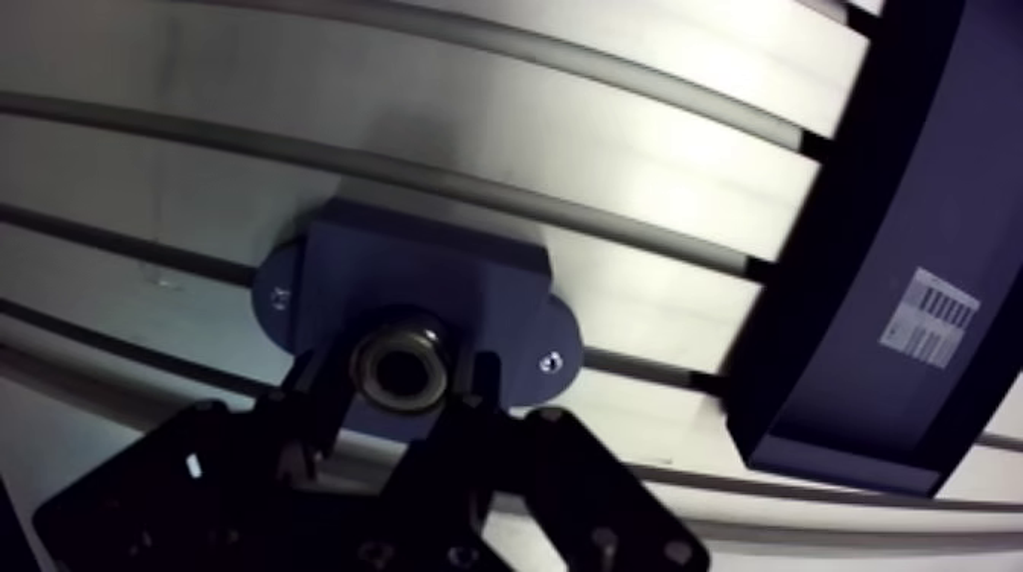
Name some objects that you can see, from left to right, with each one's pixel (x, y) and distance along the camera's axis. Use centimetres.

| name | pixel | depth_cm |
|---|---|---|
| blue mounting block | [353, 260] | 17.0 |
| metal ring | [401, 367] | 17.8 |

